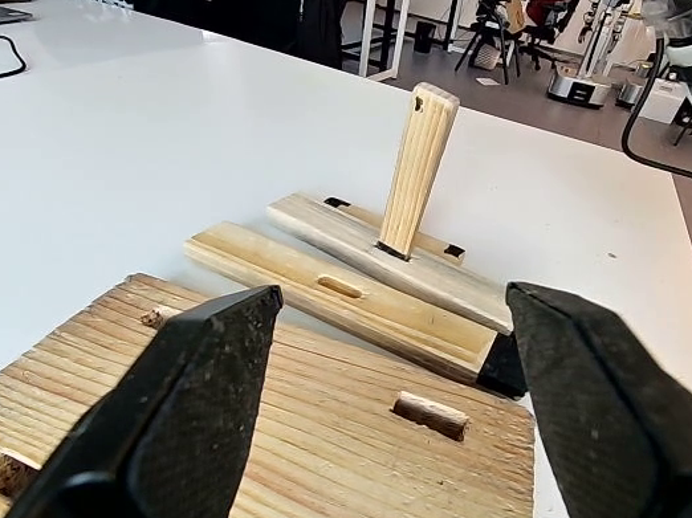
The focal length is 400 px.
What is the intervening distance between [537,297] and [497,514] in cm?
11.9

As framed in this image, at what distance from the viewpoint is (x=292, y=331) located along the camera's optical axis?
0.220 meters

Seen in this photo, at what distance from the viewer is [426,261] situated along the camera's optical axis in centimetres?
28.7

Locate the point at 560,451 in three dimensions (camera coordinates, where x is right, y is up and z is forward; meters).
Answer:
(0.039, -0.035, 0.069)

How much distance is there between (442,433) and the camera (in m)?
0.179

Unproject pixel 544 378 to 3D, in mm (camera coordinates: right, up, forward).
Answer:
(39, -24, 76)

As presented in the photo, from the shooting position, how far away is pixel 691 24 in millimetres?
240

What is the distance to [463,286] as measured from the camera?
10.68 inches

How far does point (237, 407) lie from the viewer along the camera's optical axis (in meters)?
0.077

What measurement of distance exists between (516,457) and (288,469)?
0.324 ft

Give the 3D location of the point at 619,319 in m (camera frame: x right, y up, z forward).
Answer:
(0.047, -0.010, 0.065)

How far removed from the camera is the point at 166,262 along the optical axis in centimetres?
28.3

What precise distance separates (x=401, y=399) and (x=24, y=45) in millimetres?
711

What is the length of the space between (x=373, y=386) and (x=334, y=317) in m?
0.053

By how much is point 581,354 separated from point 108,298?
0.754 feet

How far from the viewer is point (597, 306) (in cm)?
7.0

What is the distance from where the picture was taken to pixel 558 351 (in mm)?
69
